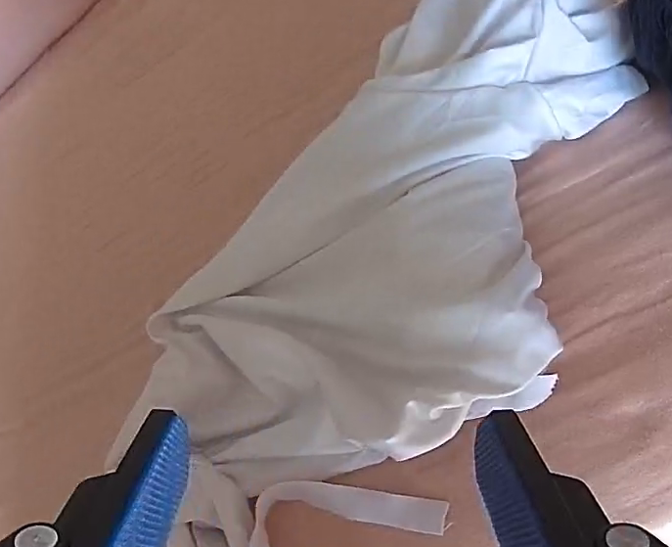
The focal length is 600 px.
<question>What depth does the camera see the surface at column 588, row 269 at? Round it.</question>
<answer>approx. 26 centimetres</answer>
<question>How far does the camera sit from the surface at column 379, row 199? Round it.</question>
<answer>approx. 32 centimetres</answer>
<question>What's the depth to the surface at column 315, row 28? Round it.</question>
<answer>approx. 47 centimetres</answer>
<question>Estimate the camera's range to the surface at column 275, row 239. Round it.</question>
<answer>approx. 34 centimetres</answer>
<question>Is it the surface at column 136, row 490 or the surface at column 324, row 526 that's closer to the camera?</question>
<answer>the surface at column 136, row 490</answer>
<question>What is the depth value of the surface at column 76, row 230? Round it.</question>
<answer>approx. 52 centimetres</answer>
